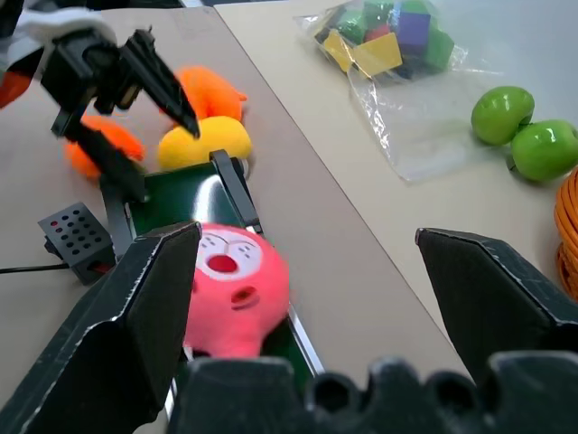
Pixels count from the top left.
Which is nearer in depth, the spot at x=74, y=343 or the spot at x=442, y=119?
The spot at x=74, y=343.
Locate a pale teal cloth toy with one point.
Not in frame.
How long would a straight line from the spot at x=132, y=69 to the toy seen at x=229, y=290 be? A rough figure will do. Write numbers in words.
Sixteen centimetres.
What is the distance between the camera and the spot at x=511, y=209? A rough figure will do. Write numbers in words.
Forty-two centimetres.
